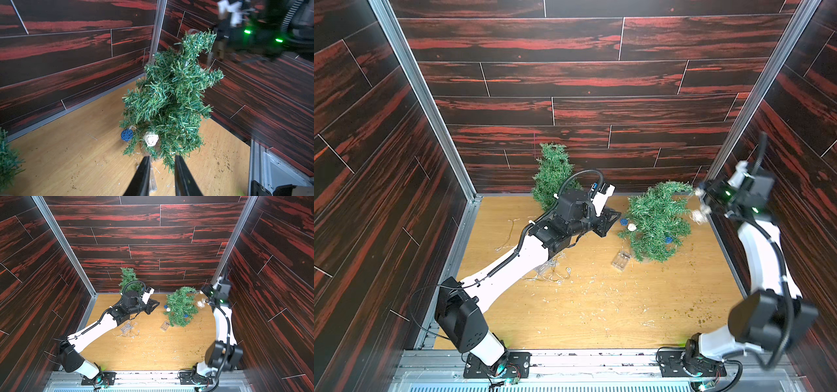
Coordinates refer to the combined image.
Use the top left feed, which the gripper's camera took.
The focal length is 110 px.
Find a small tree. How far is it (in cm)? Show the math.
Location: (171, 102)
Edge pixels: (152, 158), (189, 33)
Span in pixels = sqrt((189 - 152)^2 + (158 - 33)^2) = 130 px
Physical span ≈ 26.4 cm
Depth = focal length * physical span / span in pixels = 110 * 26.4 / 130 = 22.3 cm
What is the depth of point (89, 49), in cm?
39.4
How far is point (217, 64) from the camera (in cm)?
52.3
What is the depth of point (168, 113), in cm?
22.4
